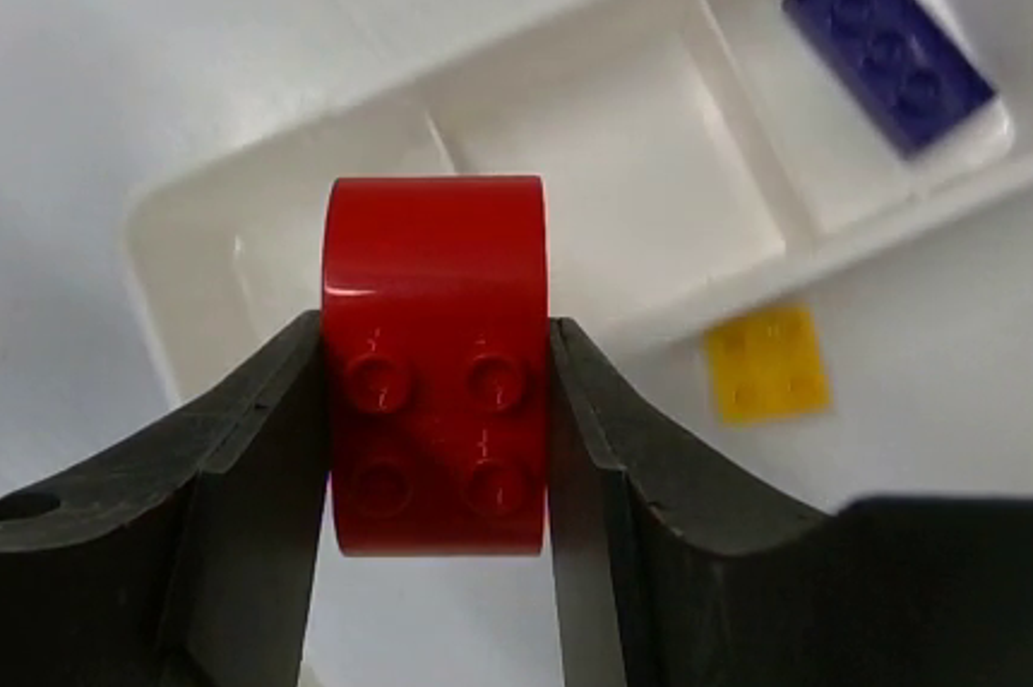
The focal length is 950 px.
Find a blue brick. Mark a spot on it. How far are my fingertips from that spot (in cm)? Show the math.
Where the fingertips would meet: pixel (438, 335), depth ≈ 14.9 cm
Blue brick: pixel (894, 58), depth ≈ 29.1 cm
Forward = object depth - fingertip depth = 29.1 - 14.9 = 14.2 cm
Right of the fingertips ≈ 13.6 cm
Down from the fingertips ≈ -6.7 cm
Distance = sqrt(forward^2 + right^2 + down^2) = sqrt(14.2^2 + 13.6^2 + (-6.7)^2) = 20.8 cm
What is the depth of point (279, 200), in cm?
31.0
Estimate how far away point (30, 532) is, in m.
0.063
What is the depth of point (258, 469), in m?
0.094
